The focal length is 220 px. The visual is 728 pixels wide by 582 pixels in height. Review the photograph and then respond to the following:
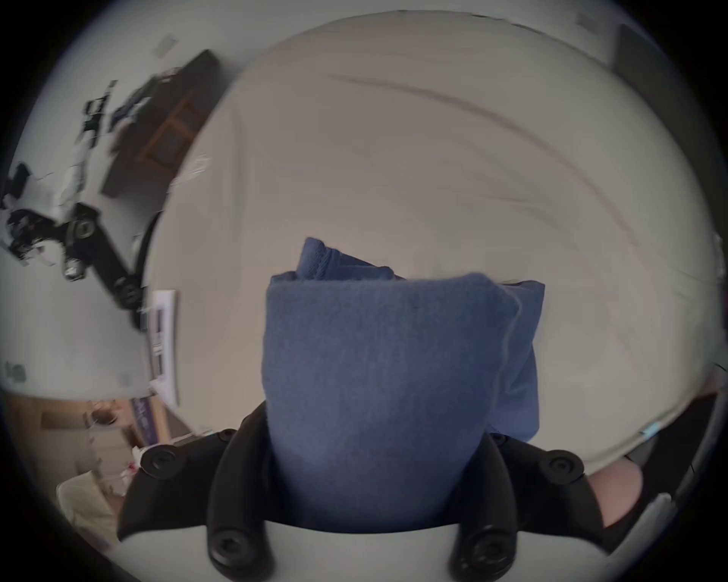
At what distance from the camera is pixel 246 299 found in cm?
22.7

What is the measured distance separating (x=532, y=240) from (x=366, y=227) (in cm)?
15.6

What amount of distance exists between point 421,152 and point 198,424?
0.48m

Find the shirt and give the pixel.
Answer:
(373, 354)

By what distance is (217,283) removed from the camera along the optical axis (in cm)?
24.8

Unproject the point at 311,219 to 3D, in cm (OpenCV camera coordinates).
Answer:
(-5.6, -7.8, 21.7)

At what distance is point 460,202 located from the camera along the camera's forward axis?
0.576ft

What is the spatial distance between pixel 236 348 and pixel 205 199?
0.28m

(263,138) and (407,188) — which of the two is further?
(263,138)

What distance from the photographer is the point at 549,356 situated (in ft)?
0.44

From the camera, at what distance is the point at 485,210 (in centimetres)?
16.8

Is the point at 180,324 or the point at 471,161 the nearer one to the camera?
the point at 471,161

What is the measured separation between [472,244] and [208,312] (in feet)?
1.07

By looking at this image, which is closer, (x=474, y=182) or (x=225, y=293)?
(x=474, y=182)

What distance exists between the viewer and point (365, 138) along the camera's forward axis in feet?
0.72

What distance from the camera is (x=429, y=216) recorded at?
7.16 inches

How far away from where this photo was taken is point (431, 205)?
183 mm

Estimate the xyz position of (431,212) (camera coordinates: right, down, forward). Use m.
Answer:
(0.061, -0.073, 0.182)
